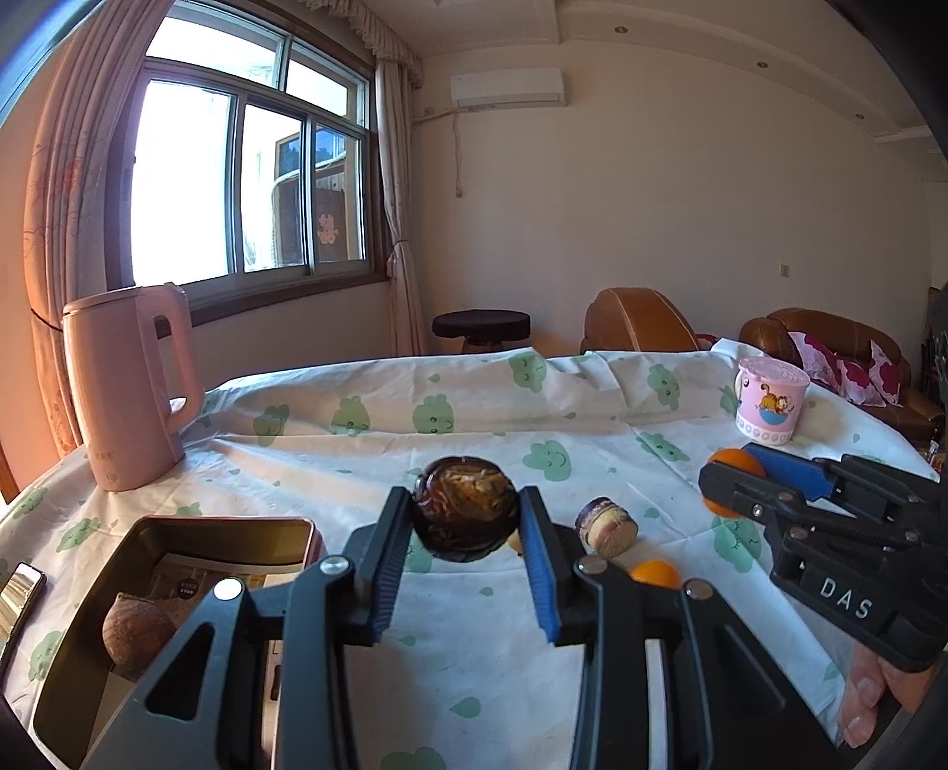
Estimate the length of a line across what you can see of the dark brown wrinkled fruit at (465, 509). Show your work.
Physical size ≈ 3.4 cm
Opposite edges: (465, 561), (467, 457)
Size in pixels = sqrt((467 - 465)^2 + (561 - 457)^2) = 104 px
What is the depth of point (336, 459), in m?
0.327
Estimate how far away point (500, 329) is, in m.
2.011
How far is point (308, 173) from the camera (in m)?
1.444
